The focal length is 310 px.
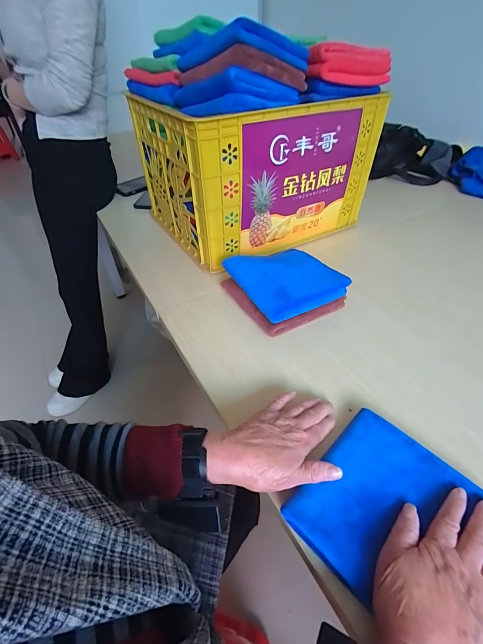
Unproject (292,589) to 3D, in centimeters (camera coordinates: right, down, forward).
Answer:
(15.1, 79.6, 93.3)

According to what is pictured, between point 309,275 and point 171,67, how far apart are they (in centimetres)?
54.0

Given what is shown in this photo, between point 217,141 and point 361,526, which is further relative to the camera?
point 217,141

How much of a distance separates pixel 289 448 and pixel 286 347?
20.0 centimetres

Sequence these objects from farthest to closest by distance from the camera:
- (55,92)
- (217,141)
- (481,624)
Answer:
1. (55,92)
2. (217,141)
3. (481,624)

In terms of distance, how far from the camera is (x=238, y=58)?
534 mm

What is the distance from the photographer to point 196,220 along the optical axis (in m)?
0.637

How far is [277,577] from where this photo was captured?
958mm

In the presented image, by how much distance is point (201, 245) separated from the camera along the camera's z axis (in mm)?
675

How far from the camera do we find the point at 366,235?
2.759 feet

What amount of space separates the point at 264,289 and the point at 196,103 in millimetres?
403

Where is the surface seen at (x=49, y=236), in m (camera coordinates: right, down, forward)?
(-0.760, -0.340, 1.239)

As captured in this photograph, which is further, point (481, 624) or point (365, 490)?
point (365, 490)

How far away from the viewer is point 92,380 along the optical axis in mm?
1518

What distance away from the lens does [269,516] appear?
3.495 ft

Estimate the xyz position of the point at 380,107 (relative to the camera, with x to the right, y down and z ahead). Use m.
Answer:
(0.312, -0.479, 0.701)

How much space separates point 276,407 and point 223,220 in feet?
1.309

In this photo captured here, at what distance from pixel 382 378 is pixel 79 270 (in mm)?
1289

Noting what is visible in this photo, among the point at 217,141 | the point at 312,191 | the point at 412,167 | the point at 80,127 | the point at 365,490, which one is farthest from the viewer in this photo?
the point at 412,167

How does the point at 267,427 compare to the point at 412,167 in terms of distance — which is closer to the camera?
the point at 267,427

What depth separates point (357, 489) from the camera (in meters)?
0.331

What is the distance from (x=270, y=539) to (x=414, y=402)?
85.2 centimetres

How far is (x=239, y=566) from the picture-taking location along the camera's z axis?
99.2 cm
